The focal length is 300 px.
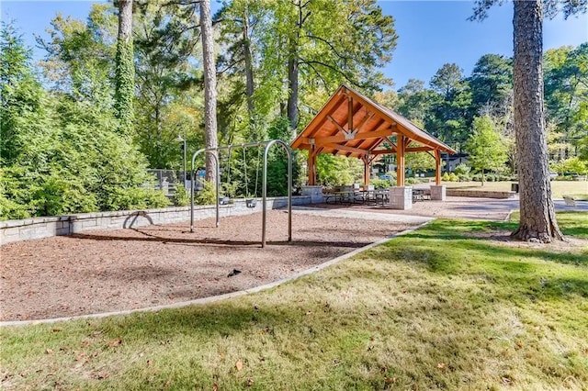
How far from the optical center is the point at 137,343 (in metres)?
2.50

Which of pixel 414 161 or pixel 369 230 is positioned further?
pixel 414 161

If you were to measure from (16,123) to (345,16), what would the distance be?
16.6 m

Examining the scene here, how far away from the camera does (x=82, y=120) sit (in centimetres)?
865

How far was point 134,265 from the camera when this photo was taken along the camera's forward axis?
4.85 m

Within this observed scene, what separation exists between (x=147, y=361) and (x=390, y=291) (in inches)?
104

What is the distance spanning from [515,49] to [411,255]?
4.74 m

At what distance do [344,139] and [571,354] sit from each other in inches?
454

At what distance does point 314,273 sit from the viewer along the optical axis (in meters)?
4.29

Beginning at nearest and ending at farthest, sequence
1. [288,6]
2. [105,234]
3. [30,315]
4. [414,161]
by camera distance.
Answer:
[30,315] → [105,234] → [288,6] → [414,161]

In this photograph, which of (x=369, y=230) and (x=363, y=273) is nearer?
(x=363, y=273)

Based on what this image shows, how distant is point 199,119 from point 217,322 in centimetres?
2427

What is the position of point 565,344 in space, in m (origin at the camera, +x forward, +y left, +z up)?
(2.58, -2.33, -1.28)

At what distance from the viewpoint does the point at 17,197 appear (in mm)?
6453

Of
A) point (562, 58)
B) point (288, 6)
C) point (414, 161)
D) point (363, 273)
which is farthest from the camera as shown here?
point (414, 161)

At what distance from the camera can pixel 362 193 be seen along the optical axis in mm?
15508

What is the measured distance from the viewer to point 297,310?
312cm

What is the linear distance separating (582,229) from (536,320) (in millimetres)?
6096

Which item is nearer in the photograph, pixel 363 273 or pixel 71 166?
pixel 363 273

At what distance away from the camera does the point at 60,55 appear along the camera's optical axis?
21.0 m

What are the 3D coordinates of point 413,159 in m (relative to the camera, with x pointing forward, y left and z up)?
(32.72, -13.03, 3.95)

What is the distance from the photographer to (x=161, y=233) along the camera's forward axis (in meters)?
7.43

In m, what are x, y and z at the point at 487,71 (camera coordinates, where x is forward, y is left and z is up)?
(53.25, -34.22, 22.02)
